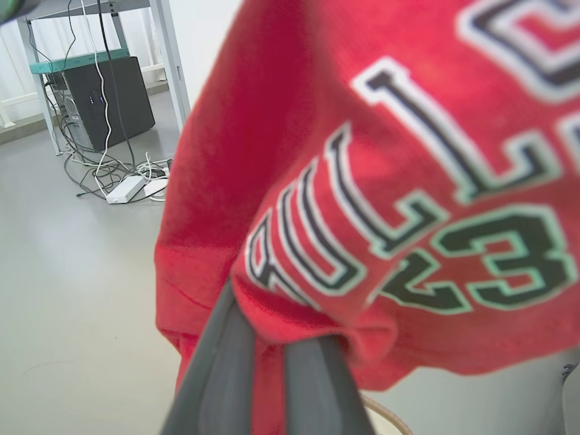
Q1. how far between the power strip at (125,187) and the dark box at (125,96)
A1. 95.6 centimetres

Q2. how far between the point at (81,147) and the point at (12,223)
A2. 76.9 centimetres

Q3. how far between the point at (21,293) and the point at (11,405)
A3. 36.4 centimetres

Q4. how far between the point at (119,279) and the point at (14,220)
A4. 70.4 centimetres

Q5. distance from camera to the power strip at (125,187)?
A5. 122.4 centimetres

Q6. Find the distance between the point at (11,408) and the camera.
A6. 52.3 centimetres

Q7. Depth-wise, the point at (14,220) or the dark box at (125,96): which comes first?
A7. the point at (14,220)

